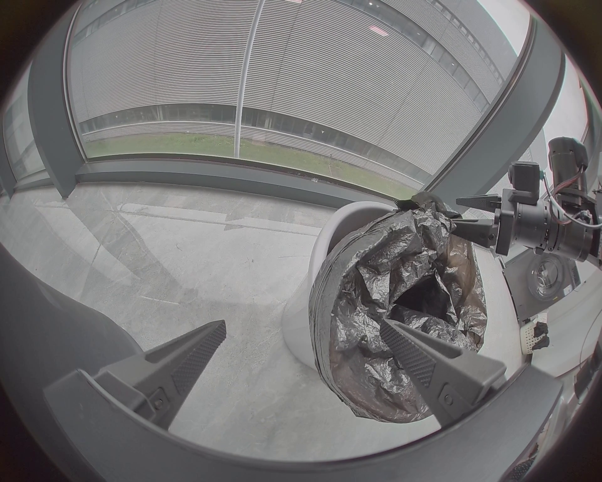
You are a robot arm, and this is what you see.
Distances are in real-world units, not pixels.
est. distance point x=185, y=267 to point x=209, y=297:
8.7 cm
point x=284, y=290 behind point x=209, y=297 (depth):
5.7 cm
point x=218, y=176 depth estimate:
40.5 cm
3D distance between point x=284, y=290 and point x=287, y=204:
25.9 cm
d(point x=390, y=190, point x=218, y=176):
62.2 cm
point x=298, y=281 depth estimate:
36.5 cm
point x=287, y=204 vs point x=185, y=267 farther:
point x=287, y=204
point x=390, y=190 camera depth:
59.6 cm
